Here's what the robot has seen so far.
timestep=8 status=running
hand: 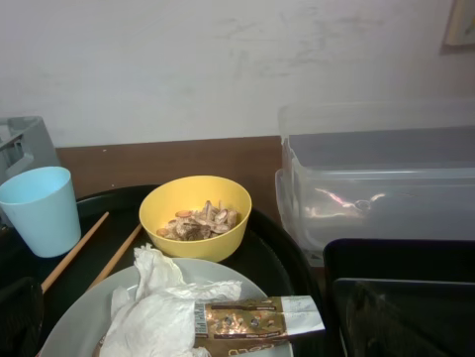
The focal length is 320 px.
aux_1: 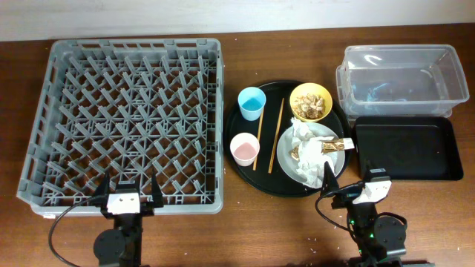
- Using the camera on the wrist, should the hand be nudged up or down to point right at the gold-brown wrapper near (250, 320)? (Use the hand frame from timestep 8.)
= down
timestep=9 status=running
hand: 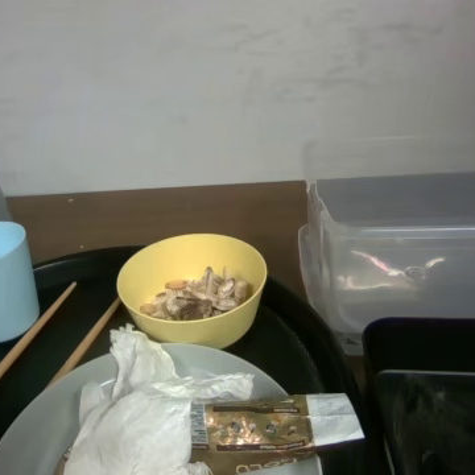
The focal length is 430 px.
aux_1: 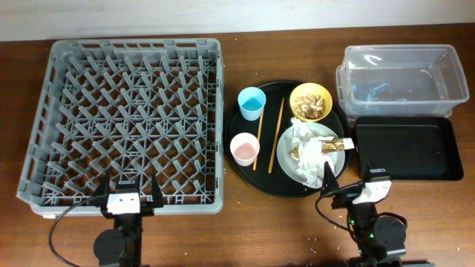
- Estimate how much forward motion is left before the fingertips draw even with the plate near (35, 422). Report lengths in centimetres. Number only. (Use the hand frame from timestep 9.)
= 12.4
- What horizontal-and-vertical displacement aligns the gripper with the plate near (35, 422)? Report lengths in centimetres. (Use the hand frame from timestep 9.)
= left: 9.8, then down: 14.8
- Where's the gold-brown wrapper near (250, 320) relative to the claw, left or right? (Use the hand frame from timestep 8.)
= right
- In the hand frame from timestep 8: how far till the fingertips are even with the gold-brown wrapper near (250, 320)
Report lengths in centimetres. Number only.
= 9.1
